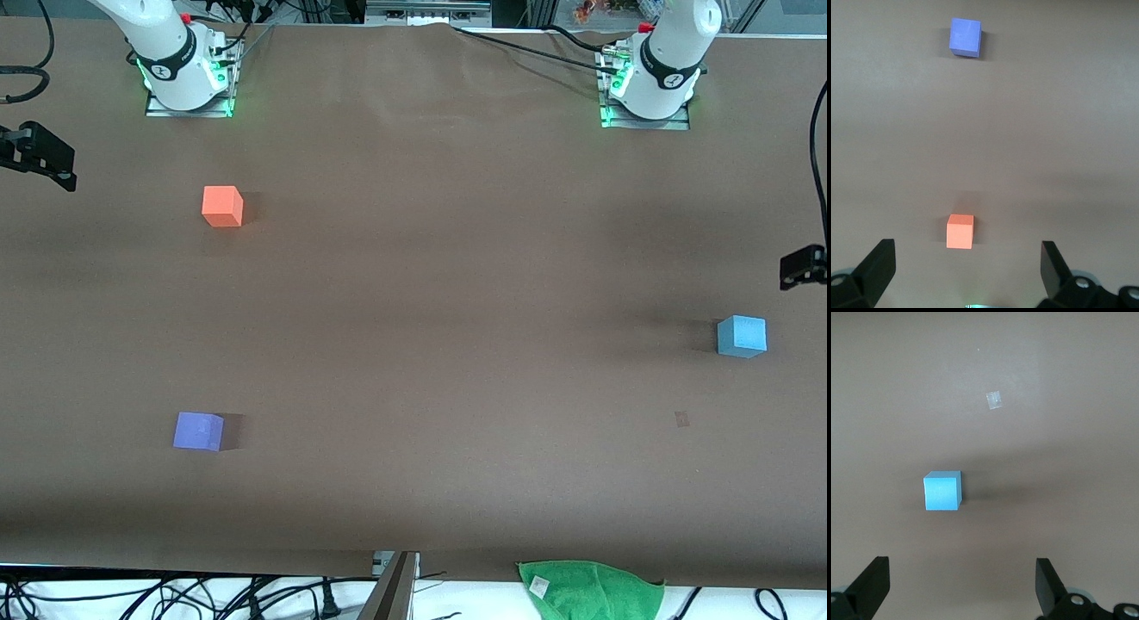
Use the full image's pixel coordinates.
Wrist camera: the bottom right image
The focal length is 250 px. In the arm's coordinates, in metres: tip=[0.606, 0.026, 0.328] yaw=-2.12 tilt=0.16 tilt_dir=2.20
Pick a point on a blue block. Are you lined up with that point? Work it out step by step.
Blue block: pixel (943, 491)
Where the gripper would land: (984, 460)
Gap right in the image ~ -0.072 m
Gap up in the image ~ -0.044 m
Image right, in the arm's axes = (cos(yaw), sin(yaw)) = (cos(-2.12), sin(-2.12)) = (-0.522, -0.853)
Image up, in the arm's axes = (-sin(yaw), cos(yaw)) = (0.853, -0.522)
Move = gap right * image right + gap up * image up = -0.072 * (-0.522, -0.853) + (-0.044) * (0.853, -0.522) = (0.000, 0.084) m
Goal = tip + move = (0.606, 0.026) + (0.000, 0.084) = (0.606, 0.110) m
Length of the move = sqrt(0.000**2 + 0.084**2) = 0.084 m
Lined up (within 0.02 m)? 0.084 >= 0.02, so no
